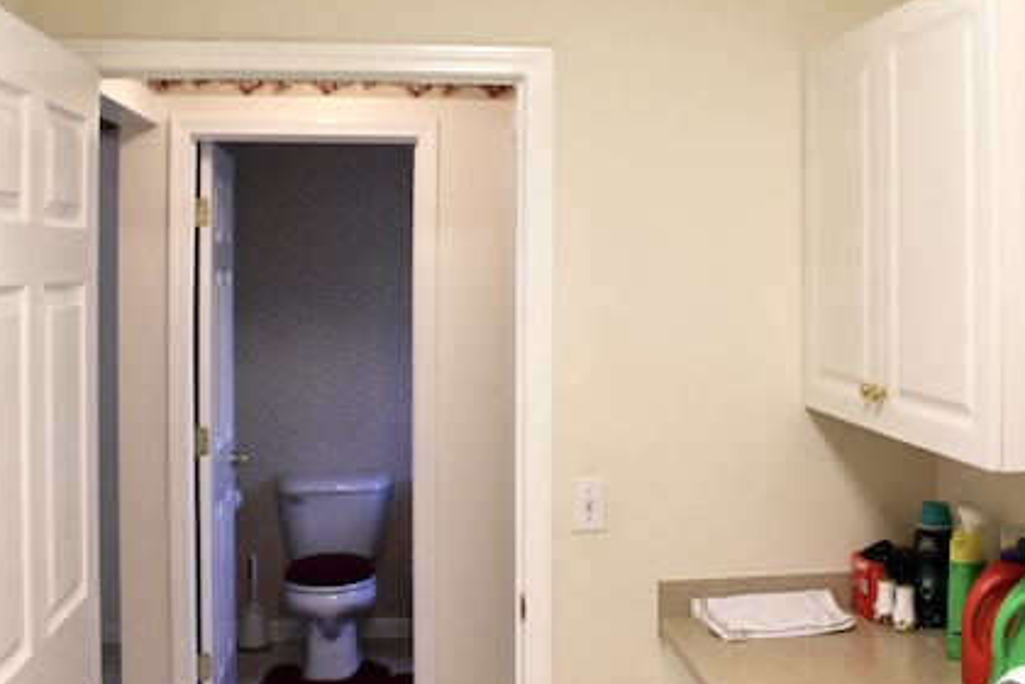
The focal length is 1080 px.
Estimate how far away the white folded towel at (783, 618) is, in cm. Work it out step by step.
Opposite edges: (697, 620), (845, 610)
Actual size ≈ 31.1 cm
Size in the image = √((845 - 697)² + (620 - 610)²) = 148 px
Depth = focal length · actual size / size in the image = 1080 · 31.1 / 148 = 226.9 cm
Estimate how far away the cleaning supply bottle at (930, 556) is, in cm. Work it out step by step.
Opposite edges: (936, 500), (925, 627)
Actual size ≈ 26.4 cm
Size in the image = √((936 - 925)² + (627 - 500)²) = 127 px
Depth = focal length · actual size / size in the image = 1080 · 26.4 / 127 = 224.5 cm
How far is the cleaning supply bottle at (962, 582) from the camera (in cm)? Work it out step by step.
Opposite edges: (971, 509), (958, 659)
Actual size ≈ 29.2 cm
Size in the image = √((971 - 958)² + (659 - 509)²) = 151 px
Depth = focal length · actual size / size in the image = 1080 · 29.2 / 151 = 208.8 cm
